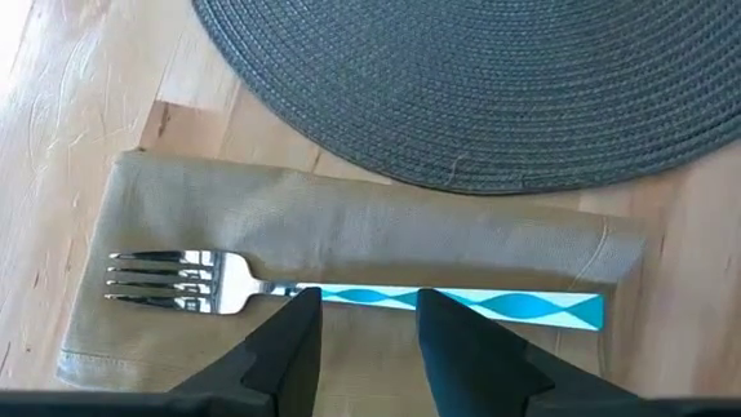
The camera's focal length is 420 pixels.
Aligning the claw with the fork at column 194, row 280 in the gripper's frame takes 7 centimeters left and 3 centimeters down.
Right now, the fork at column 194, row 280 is 11 centimeters from the gripper tips.
